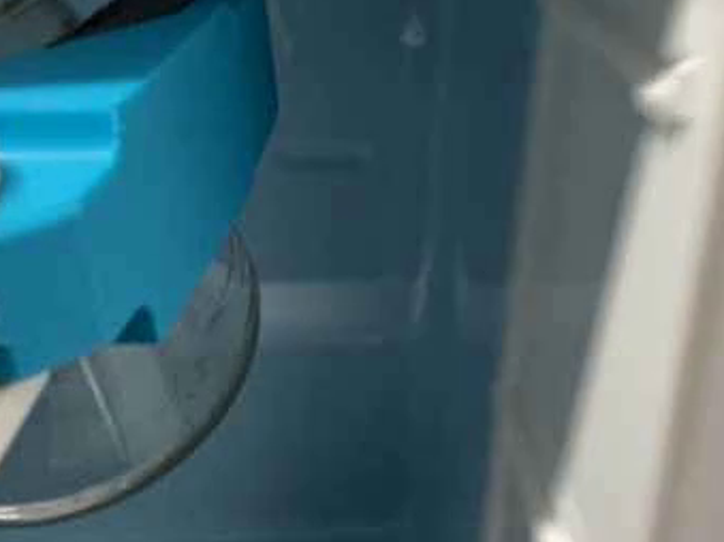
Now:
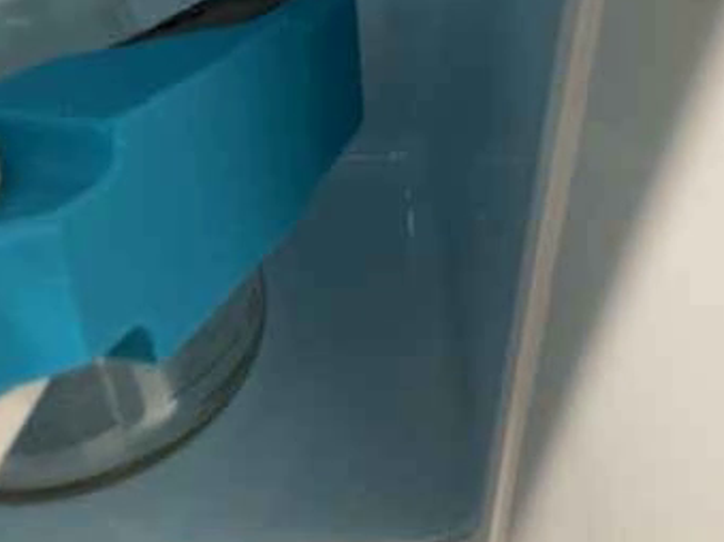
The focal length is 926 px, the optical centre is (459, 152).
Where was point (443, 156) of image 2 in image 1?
[423, 532]
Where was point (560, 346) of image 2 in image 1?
out of view
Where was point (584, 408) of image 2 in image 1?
out of view
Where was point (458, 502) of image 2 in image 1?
out of view
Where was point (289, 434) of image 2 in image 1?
out of view
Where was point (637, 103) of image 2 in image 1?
out of view
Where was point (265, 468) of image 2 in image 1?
out of view
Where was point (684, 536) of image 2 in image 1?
out of view
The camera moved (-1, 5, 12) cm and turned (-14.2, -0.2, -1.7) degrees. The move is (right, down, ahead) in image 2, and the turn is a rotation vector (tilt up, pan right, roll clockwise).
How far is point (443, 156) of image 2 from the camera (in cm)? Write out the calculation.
Match in image 1: (423, 532)
Lens distortion: small
Corrected for the turn = (423, 532) rotated by (14.2, 0.2, 1.7) degrees = (421, 283)
Parallax in y = 283 - 156 = 127 px
Pixels from centre = 283 - 152 = 131 px
Depth = (focal length · move down - pixels from centre · move ahead) / parallax = (926 · 5 - 131 · 12) / 127 = (4630 - 1572) / 127 = 3058 / 127 = 24.1 cm
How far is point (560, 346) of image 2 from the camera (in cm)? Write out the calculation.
Match in image 1: out of view, so can't triangulate
Depth by eye ≈ 13.7 cm
